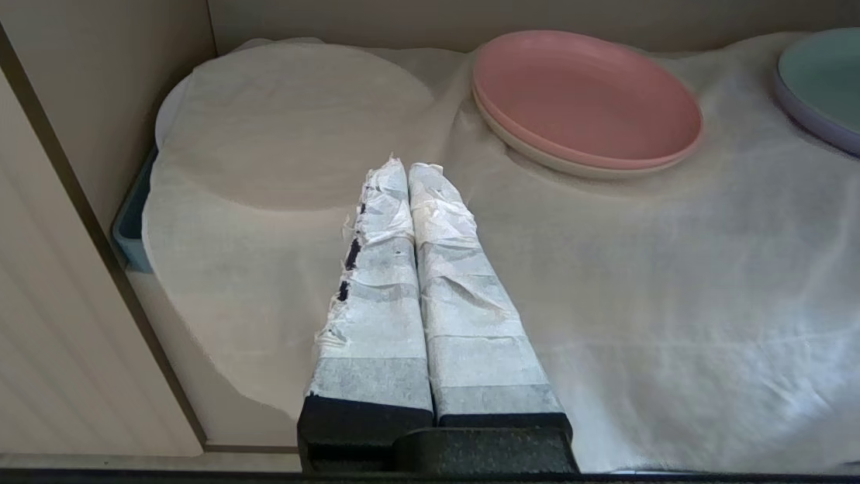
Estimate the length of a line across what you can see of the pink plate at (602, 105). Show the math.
Real size: about 19.6 cm
Edge pixels: (473, 68), (700, 133)
Size in pixels = sqrt((700 - 473)^2 + (133 - 68)^2) = 236 px
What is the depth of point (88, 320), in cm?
43.1
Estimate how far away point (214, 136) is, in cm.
42.5
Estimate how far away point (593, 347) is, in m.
0.35
